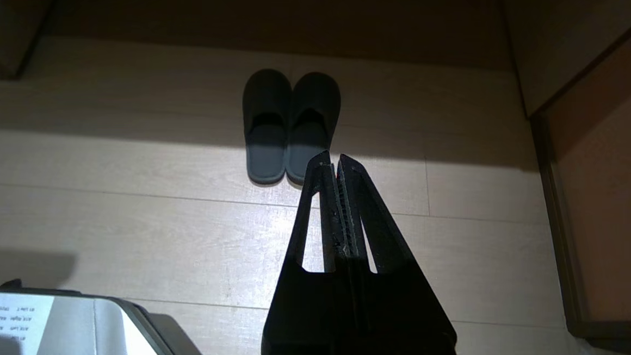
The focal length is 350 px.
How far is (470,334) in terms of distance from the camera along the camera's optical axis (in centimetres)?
63.4

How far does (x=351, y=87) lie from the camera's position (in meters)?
0.821

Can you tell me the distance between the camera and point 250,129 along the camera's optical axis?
741 millimetres

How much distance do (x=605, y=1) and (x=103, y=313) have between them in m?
0.908

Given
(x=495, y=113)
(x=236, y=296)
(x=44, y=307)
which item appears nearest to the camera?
(x=44, y=307)

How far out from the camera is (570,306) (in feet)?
2.144

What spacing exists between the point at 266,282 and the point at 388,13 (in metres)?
0.737

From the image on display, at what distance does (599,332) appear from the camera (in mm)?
593

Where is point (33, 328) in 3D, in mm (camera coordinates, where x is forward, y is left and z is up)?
(374, 311, -167)

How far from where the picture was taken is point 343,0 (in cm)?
92.5

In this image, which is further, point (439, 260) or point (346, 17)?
point (346, 17)

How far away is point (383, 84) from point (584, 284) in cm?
56.4

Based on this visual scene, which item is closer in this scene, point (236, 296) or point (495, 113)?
point (236, 296)

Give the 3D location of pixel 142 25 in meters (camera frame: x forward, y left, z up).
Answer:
(0.854, 0.431, 0.380)

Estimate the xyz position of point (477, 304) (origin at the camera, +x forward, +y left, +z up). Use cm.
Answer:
(65.4, -30.2, -23.6)

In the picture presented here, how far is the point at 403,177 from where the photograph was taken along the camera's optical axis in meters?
0.742

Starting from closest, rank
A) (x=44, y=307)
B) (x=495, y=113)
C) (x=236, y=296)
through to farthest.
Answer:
(x=44, y=307) → (x=236, y=296) → (x=495, y=113)

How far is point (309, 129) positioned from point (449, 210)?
1.095 ft

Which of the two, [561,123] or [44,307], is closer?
[44,307]

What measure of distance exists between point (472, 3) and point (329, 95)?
53.0cm

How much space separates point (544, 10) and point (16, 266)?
1.195m

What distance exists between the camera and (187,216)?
68.3 cm

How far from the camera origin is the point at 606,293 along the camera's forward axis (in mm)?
598
